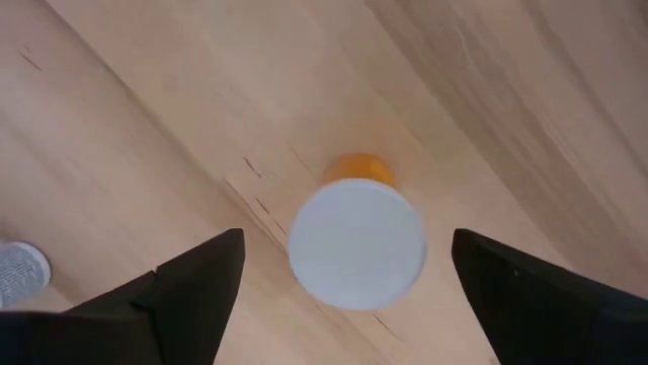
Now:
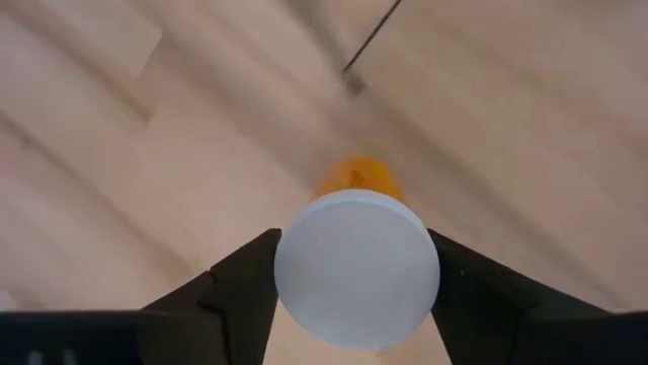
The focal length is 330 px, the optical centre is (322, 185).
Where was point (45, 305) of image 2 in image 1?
[28, 236]
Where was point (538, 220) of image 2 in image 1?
out of view
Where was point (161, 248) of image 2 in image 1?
[210, 181]
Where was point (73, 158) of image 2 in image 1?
[84, 22]
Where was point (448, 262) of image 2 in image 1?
on the gripper
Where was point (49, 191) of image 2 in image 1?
[41, 70]
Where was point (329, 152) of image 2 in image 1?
[506, 71]
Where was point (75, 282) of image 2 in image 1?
[74, 211]
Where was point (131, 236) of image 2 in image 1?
[165, 157]
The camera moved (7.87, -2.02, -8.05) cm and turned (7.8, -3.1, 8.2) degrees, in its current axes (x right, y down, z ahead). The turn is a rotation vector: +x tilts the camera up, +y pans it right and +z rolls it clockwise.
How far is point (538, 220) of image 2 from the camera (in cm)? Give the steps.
Match in image 1: out of view, so can't triangulate
Depth by eye ≈ 17.6 cm
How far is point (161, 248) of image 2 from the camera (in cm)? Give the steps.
Match in image 1: (210, 181)
Lens distortion: small
Without the rotation = (210, 181) rotated by (-7.8, 3.1, -8.2) degrees = (232, 240)
Parallax in x = 232 − 161 = 71 px
Pixels from centre = 232 − 322 = -90 px
Depth = (focal length × move right − pixels from centre × move ahead) / parallax = (330 × 7.87 − (-90) × (-8.05)) / 71 = (2597.1 − 724.5) / 71 = 1872.6 / 71 = 26.4 cm
